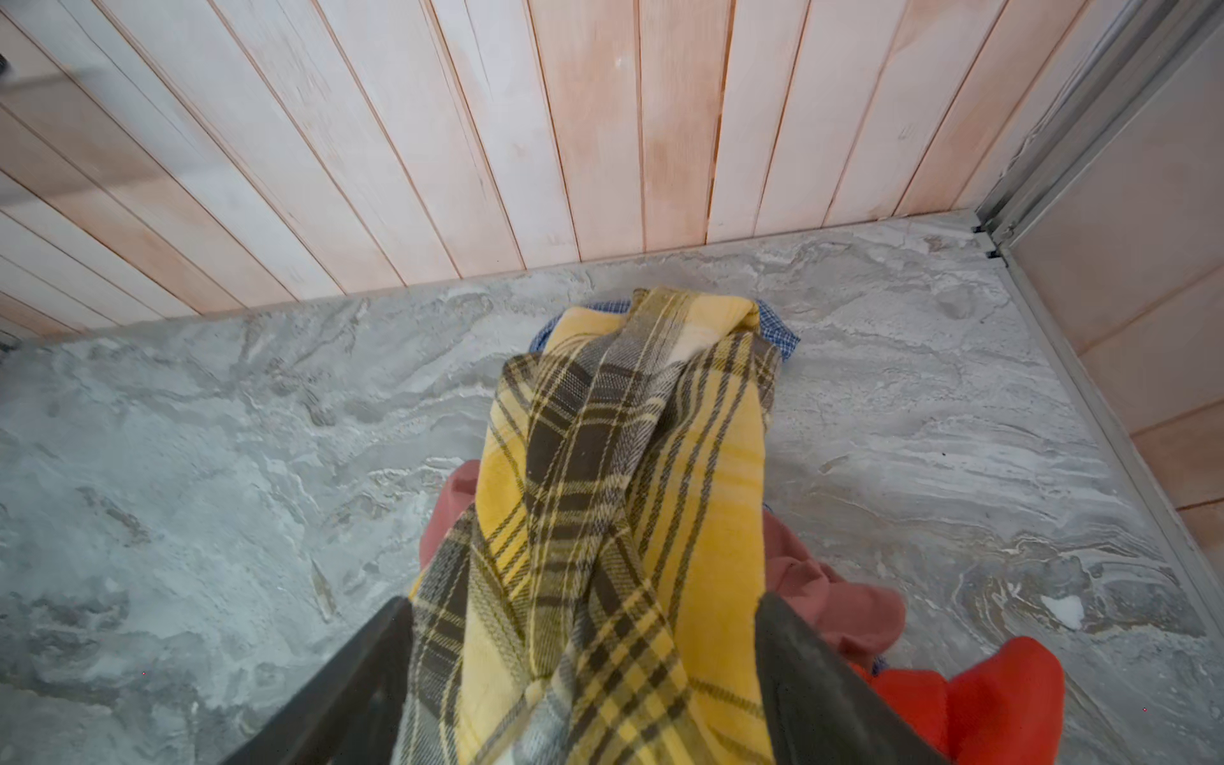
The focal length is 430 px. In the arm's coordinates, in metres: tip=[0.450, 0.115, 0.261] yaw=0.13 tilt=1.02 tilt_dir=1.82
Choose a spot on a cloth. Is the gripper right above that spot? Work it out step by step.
Cloth: at (584, 601)
Spot straight below the gripper: (603, 626)
Offset right in the image ≈ -0.006 m
Offset up in the image ≈ 0.007 m
Image right, in the arm's axes = (cos(yaw), sin(yaw)) = (cos(0.13), sin(0.13)) = (0.992, 0.130)
Image up, in the arm's axes = (-sin(yaw), cos(yaw)) = (-0.130, 0.992)
Move = offset right × image right + offset up × image up = -0.006 × (0.992, 0.130) + 0.007 × (-0.130, 0.992) = (-0.007, 0.006) m
Target = tip + move = (0.450, 0.115) + (-0.007, 0.006) = (0.443, 0.121) m
Length of the move = √((-0.007)² + 0.006²) = 0.009 m
Lined up (within 0.02 m)? 0.009 < 0.02, so yes
